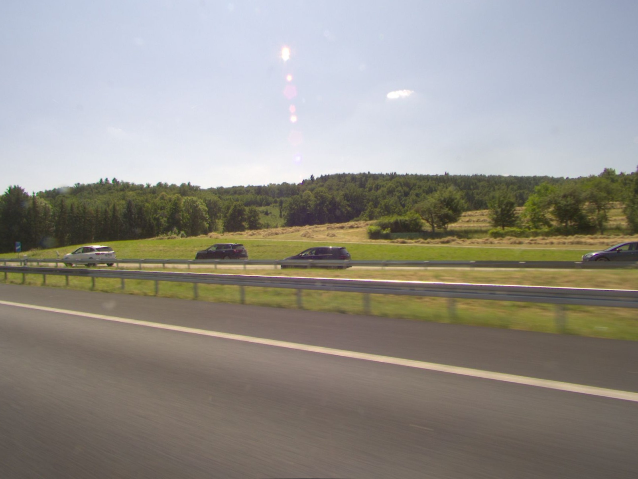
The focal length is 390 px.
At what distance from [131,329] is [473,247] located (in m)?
40.9

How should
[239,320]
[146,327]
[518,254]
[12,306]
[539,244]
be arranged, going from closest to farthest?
[146,327] < [239,320] < [12,306] < [518,254] < [539,244]

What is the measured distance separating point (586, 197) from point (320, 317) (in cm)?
5814

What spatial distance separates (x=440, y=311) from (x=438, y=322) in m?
1.81

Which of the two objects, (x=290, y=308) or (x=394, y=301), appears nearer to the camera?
(x=290, y=308)

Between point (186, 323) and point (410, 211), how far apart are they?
51.0 m

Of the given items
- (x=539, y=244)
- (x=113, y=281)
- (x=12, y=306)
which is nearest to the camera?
(x=12, y=306)

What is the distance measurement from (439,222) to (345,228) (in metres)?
16.4

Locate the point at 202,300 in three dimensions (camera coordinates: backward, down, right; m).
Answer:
(-11.92, 1.81, -3.60)

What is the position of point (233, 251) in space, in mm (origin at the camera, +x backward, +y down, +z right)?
(-30623, 888, -6716)

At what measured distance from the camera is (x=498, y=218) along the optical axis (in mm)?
58233

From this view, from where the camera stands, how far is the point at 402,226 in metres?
58.7

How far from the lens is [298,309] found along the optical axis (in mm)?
10140

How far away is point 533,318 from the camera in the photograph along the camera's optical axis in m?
8.79

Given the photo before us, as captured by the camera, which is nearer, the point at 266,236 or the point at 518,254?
the point at 518,254

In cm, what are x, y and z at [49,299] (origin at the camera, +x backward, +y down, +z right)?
(-1172, 177, -827)

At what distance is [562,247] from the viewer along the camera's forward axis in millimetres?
44435

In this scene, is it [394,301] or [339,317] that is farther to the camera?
[394,301]

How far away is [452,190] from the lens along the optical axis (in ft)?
193

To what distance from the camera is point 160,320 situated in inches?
323

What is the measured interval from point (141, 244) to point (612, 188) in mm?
67462

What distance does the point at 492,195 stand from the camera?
5931 centimetres

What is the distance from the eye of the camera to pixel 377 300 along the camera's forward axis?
11.5m
